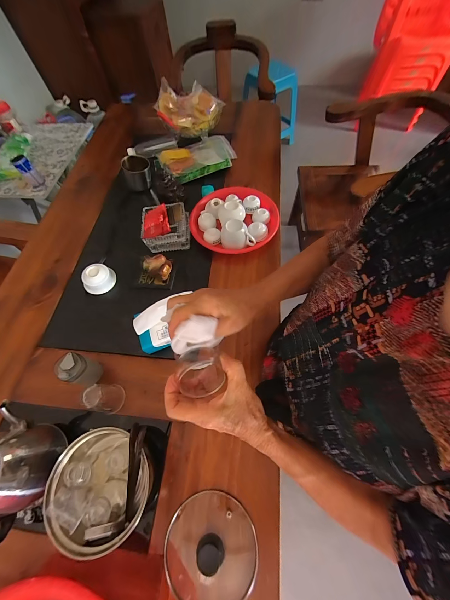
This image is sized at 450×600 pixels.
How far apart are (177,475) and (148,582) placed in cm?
14.8

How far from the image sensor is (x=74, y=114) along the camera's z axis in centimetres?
159.2

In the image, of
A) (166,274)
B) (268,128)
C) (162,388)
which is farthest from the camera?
(268,128)

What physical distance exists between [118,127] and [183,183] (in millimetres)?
436

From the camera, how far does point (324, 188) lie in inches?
52.12

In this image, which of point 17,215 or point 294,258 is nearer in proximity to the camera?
point 294,258

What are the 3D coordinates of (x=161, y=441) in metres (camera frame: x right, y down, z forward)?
(-0.146, 0.324, 0.544)

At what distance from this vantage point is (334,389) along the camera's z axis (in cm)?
26.0

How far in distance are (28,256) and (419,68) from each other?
2.663m

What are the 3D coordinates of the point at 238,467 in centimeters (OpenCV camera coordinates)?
(2.7, 32.2, 45.8)

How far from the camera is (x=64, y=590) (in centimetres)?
33.5

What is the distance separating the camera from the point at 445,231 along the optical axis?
0.593 feet

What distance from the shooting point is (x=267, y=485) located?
44.0 cm

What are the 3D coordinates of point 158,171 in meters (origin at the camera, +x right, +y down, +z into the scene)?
(-0.202, -0.390, 0.724)

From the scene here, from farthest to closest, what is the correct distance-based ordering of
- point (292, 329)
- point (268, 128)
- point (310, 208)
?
point (310, 208) > point (268, 128) > point (292, 329)

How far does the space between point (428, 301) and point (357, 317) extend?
0.067 meters

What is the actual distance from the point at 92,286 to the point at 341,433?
62.7 cm

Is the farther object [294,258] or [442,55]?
[442,55]

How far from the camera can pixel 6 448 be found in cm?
39.1

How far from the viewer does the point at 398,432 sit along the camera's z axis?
0.641 ft

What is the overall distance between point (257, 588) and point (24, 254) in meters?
0.945

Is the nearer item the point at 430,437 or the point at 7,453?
the point at 430,437

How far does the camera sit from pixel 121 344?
1.875 ft
